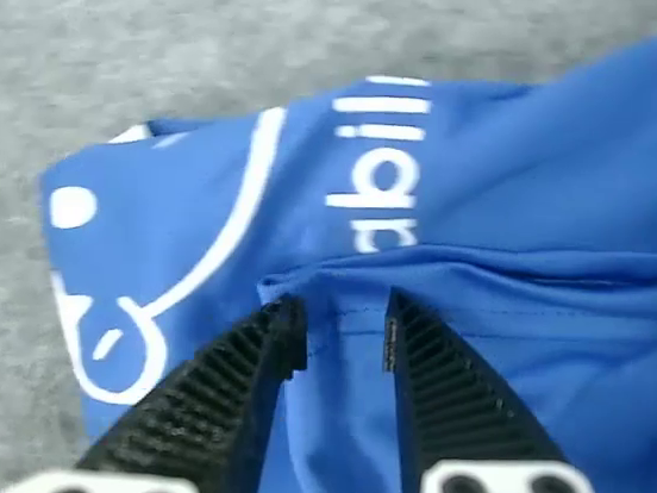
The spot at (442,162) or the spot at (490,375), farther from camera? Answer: The spot at (442,162)
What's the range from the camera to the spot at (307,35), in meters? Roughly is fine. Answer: 0.14 m
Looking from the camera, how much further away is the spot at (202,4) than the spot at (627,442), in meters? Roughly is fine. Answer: 0.02 m
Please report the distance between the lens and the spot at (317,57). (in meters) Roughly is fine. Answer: 0.14 m
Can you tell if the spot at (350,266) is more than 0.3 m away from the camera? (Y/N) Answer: N
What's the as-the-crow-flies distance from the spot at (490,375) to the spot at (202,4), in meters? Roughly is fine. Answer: 0.12 m
